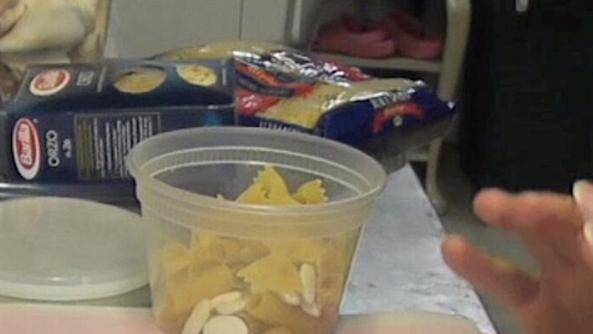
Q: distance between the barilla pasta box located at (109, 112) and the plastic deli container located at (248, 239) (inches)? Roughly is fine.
6
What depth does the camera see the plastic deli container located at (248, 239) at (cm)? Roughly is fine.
90
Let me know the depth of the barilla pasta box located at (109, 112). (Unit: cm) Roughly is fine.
100
